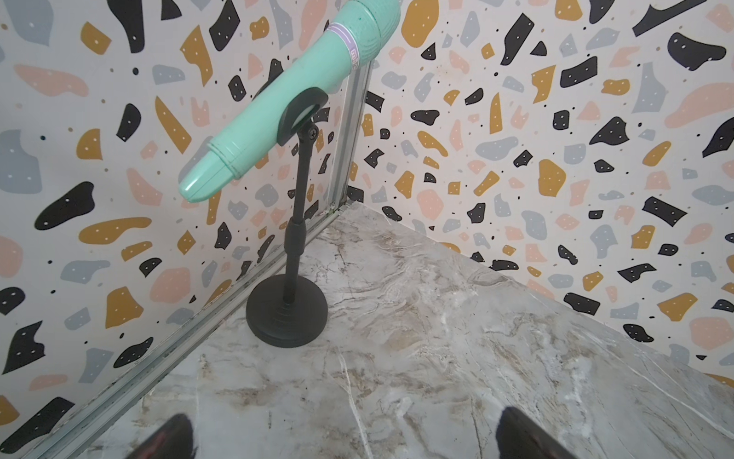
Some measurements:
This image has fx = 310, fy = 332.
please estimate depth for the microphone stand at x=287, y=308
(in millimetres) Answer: 407
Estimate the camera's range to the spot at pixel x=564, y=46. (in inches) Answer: 18.2
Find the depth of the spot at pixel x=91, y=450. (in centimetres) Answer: 25.9
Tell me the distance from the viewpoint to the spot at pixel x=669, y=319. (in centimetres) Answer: 55.4
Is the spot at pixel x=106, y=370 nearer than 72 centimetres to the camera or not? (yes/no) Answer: yes
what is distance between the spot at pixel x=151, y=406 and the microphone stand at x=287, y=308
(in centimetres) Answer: 17.8
